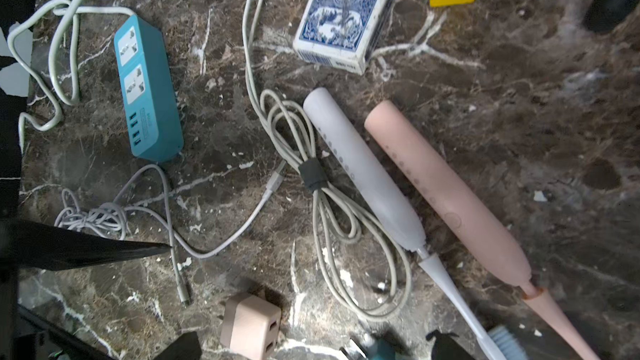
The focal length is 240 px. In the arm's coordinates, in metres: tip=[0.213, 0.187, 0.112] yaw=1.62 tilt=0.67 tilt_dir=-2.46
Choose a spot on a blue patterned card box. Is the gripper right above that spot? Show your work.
Blue patterned card box: pixel (341, 21)
Going straight down, the gripper lands at: (371, 281)
Offset right in the picture ~ -0.018 m
Offset up in the picture ~ 0.191 m
Picture right, in the arm's axes = (cos(yaw), sin(yaw)) = (cos(1.62), sin(1.62)) = (-0.049, 0.999)
Picture up, in the arm's axes = (-sin(yaw), cos(yaw)) = (-0.999, -0.049)
Move = offset right * picture right + offset up * picture up = -0.018 * (-0.049, 0.999) + 0.191 * (-0.999, -0.049) = (-0.190, -0.027) m
Goal = tip + move = (0.213, 0.187) + (-0.190, -0.027) = (0.023, 0.160) m
Length of the move = sqrt((-0.190)**2 + (-0.027)**2) = 0.192 m
Lined up (within 0.02 m)? 0.192 >= 0.02, so no
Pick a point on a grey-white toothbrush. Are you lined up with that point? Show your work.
Grey-white toothbrush: pixel (367, 176)
Going straight down, the gripper lands at: (371, 281)
Offset right in the picture ~ 0.002 m
Offset up in the picture ~ 0.074 m
Picture right, in the arm's axes = (cos(yaw), sin(yaw)) = (cos(1.62), sin(1.62)) = (-0.049, 0.999)
Picture up, in the arm's axes = (-sin(yaw), cos(yaw)) = (-0.999, -0.049)
Move = offset right * picture right + offset up * picture up = 0.002 * (-0.049, 0.999) + 0.074 * (-0.999, -0.049) = (-0.074, -0.002) m
Goal = tip + move = (0.213, 0.187) + (-0.074, -0.002) = (0.139, 0.185) m
Length of the move = sqrt((-0.074)**2 + (-0.002)**2) = 0.074 m
Lined up (within 0.02 m)? 0.074 >= 0.02, so no
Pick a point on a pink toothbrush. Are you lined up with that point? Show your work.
Pink toothbrush: pixel (452, 206)
Going straight down, the gripper lands at: (371, 281)
Offset right in the picture ~ 0.056 m
Offset up in the picture ~ 0.053 m
Picture right, in the arm's axes = (cos(yaw), sin(yaw)) = (cos(1.62), sin(1.62)) = (-0.049, 0.999)
Picture up, in the arm's axes = (-sin(yaw), cos(yaw)) = (-0.999, -0.049)
Move = offset right * picture right + offset up * picture up = 0.056 * (-0.049, 0.999) + 0.053 * (-0.999, -0.049) = (-0.056, 0.053) m
Goal = tip + move = (0.213, 0.187) + (-0.056, 0.053) = (0.157, 0.240) m
Length of the move = sqrt((-0.056)**2 + 0.053**2) = 0.077 m
Lined up (within 0.02 m)? 0.077 >= 0.02, so no
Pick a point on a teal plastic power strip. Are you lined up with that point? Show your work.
Teal plastic power strip: pixel (148, 91)
Going straight down, the gripper lands at: (371, 281)
Offset right in the picture ~ -0.237 m
Offset up in the picture ~ 0.178 m
Picture right, in the arm's axes = (cos(yaw), sin(yaw)) = (cos(1.62), sin(1.62)) = (-0.049, 0.999)
Picture up, in the arm's axes = (-sin(yaw), cos(yaw)) = (-0.999, -0.049)
Move = offset right * picture right + offset up * picture up = -0.237 * (-0.049, 0.999) + 0.178 * (-0.999, -0.049) = (-0.166, -0.245) m
Goal = tip + move = (0.213, 0.187) + (-0.166, -0.245) = (0.047, -0.058) m
Length of the move = sqrt((-0.166)**2 + (-0.245)**2) = 0.296 m
Lined up (within 0.02 m)? 0.296 >= 0.02, so no
